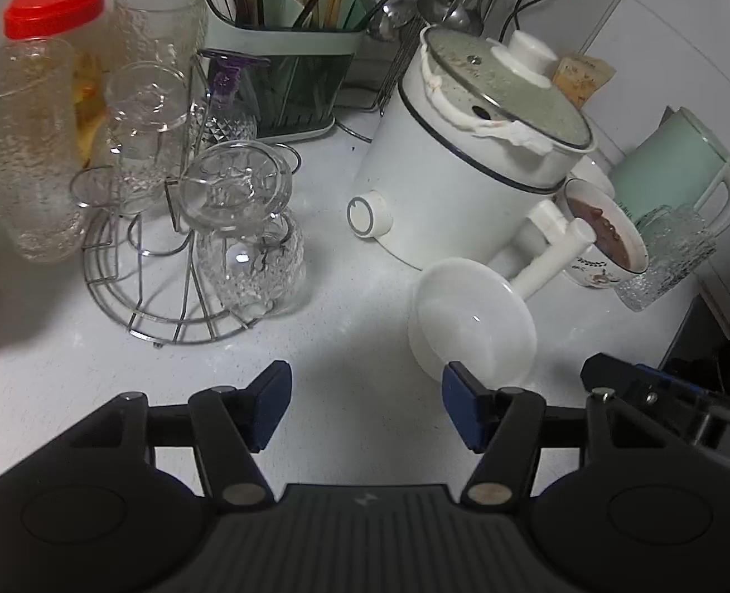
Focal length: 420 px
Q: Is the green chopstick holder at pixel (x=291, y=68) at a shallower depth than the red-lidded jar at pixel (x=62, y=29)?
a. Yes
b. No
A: b.
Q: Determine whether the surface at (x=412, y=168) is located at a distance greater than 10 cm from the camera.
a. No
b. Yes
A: b.
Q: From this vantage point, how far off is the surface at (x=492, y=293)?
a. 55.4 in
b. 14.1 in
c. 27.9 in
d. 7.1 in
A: b.
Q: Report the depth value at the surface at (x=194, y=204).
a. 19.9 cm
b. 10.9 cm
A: a.
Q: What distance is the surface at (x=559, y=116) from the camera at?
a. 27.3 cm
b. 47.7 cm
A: a.
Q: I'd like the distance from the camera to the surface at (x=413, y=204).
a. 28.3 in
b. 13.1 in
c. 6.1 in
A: b.
